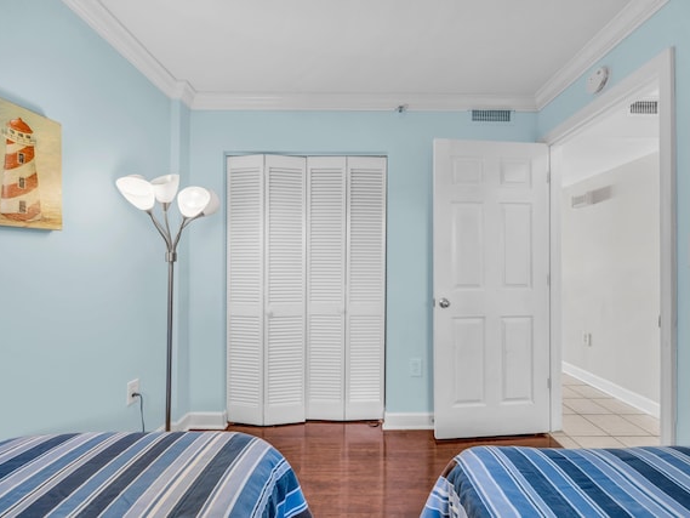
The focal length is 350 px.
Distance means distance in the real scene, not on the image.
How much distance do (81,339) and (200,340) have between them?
100 centimetres

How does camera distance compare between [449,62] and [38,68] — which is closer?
[38,68]

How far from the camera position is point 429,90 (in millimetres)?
2551

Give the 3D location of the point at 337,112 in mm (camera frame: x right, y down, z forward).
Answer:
(-50, -1114, 2694)

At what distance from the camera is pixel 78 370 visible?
5.73 ft

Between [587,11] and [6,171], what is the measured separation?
2.67 meters

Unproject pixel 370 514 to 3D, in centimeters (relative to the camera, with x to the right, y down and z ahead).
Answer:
(13, 126, 174)

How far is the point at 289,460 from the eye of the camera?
2227 millimetres

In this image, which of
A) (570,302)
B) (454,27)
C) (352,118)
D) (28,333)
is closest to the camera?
(28,333)

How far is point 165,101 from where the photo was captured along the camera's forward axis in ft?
8.22

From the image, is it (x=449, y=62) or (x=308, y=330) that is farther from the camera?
(x=308, y=330)

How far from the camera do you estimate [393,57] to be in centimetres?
215

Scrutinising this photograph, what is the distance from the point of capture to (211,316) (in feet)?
8.95

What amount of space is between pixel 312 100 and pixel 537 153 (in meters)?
1.70

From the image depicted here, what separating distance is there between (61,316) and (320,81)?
202 cm

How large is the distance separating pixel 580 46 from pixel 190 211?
2455 mm

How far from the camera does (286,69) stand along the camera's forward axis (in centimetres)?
233

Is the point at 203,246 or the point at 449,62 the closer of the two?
the point at 449,62

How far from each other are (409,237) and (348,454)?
1550 millimetres

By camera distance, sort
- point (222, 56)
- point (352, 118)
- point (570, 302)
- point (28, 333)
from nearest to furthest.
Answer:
point (28, 333)
point (222, 56)
point (352, 118)
point (570, 302)

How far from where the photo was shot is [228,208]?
2743 mm

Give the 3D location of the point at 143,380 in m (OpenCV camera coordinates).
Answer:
(-1.24, 0.75, 2.24)

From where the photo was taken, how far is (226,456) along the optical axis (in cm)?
105
